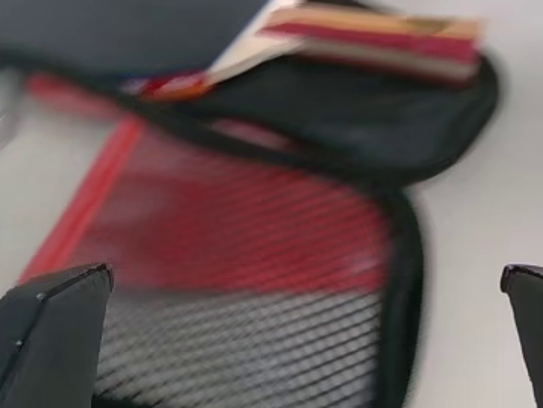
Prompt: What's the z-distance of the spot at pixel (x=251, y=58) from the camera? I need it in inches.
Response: Estimated at 11.1 in.

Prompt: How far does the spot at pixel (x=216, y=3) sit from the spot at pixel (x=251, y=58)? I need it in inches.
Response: 2.3 in or so.

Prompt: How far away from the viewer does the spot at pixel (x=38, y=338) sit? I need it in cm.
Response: Its depth is about 7.0 cm.

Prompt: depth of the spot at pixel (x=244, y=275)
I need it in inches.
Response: The depth is 7.6 in.

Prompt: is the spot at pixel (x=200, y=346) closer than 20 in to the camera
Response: Yes.

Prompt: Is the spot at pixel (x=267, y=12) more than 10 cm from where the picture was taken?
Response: Yes.

